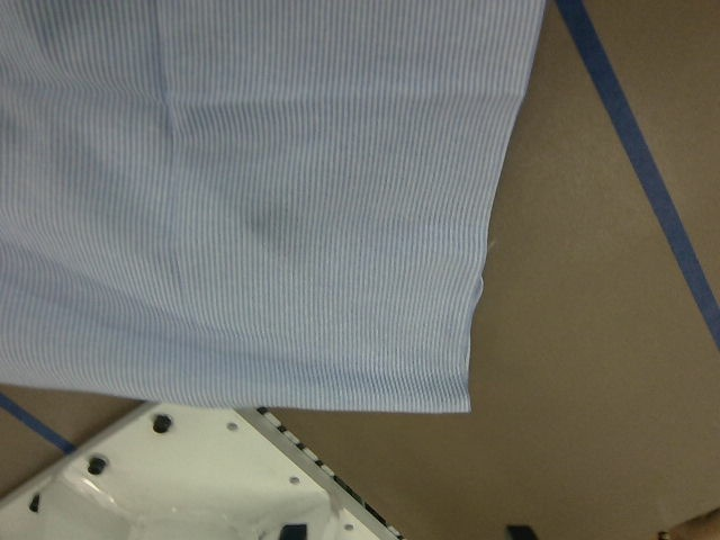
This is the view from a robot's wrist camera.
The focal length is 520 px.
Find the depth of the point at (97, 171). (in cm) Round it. around 25 centimetres
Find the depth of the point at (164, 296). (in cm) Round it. around 28 centimetres
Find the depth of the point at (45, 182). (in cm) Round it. around 25 centimetres
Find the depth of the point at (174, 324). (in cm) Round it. around 30 centimetres
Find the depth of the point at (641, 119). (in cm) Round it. around 25 centimetres
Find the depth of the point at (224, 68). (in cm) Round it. around 23 centimetres
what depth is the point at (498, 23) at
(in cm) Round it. around 23 centimetres
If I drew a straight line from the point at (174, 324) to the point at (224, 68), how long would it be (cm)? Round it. around 15 centimetres
